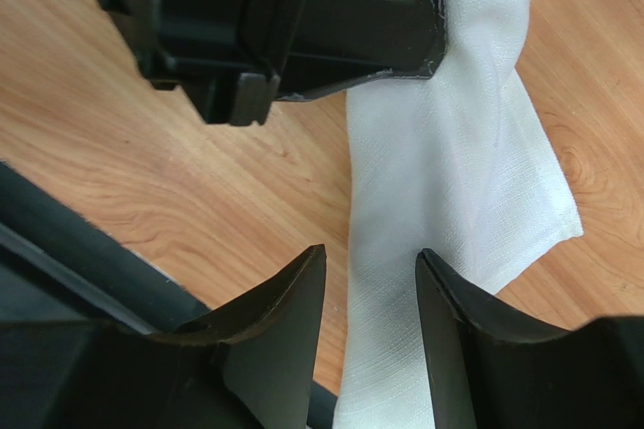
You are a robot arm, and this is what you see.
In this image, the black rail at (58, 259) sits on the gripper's left.
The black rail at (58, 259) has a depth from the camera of 176 millimeters.
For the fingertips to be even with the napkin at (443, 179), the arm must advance 41 millimeters.
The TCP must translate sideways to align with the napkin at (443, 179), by 33 millimeters to the right.
